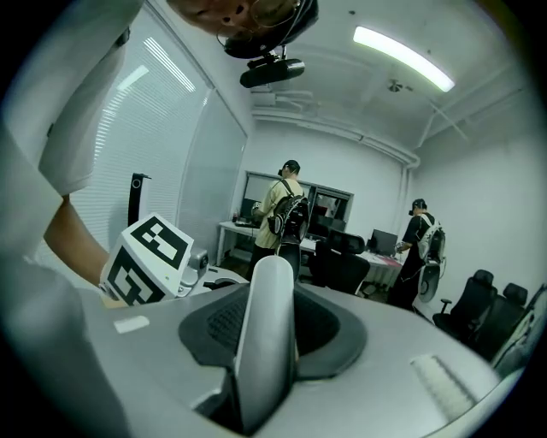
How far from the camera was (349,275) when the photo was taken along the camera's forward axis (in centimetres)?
86.6

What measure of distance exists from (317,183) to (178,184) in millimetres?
2242

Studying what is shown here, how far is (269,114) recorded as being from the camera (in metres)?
1.96

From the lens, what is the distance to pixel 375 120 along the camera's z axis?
182.4 cm

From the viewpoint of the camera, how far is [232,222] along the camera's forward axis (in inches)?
89.40

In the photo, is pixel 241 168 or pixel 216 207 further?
pixel 241 168

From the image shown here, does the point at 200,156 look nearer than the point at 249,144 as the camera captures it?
Yes

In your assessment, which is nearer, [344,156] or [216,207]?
[216,207]

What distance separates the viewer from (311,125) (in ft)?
6.63

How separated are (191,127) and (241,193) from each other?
1711 mm

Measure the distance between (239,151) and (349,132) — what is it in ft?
6.68

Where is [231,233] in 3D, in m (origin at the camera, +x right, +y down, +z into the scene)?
(-0.842, 0.275, 2.531)

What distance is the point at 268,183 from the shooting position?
103.05 inches

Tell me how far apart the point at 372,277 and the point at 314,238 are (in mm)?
1694

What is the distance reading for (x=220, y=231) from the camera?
2034mm

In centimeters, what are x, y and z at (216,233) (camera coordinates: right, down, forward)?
(-94.4, 22.8, 206.4)

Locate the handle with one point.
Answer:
[267, 342]

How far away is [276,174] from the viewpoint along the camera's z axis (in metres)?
2.48
